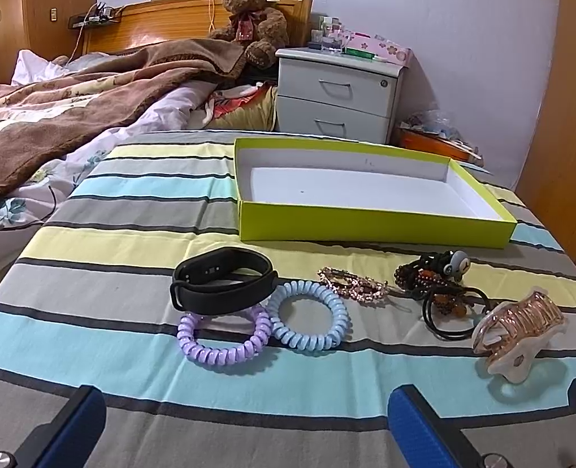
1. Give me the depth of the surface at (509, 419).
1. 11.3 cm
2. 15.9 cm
2.
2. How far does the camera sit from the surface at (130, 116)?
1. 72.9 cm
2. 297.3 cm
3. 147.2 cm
1.
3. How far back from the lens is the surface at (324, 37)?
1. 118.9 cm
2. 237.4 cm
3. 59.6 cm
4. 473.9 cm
1.
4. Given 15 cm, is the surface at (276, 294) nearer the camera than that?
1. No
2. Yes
1.
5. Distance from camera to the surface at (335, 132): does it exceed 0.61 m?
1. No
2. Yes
2.
